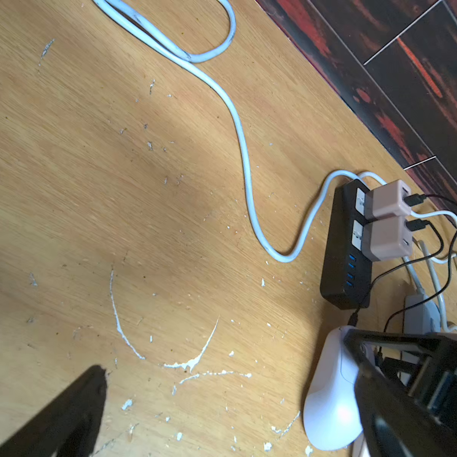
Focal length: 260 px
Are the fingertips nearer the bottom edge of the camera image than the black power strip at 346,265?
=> Yep
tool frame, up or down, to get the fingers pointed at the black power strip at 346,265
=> down
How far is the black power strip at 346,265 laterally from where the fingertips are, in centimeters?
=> 13.7 to the right
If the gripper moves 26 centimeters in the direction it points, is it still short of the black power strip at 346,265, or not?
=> Nope
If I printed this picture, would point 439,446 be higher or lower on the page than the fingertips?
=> Lower
